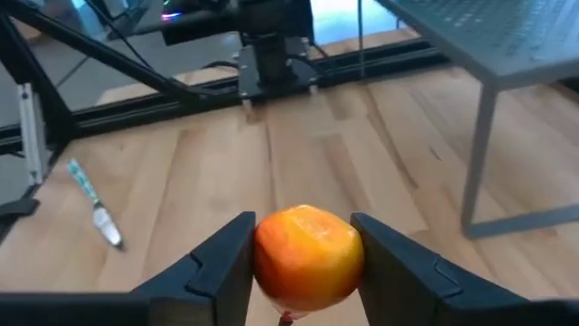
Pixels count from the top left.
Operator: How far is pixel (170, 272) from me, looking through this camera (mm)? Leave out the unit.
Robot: 65
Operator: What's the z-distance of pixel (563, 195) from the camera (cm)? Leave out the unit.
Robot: 32.1
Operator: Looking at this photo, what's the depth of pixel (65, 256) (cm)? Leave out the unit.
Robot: 35.9
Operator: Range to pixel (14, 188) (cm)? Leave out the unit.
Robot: 49.9
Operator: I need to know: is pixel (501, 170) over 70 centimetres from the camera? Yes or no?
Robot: no
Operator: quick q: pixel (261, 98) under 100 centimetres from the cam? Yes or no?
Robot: yes
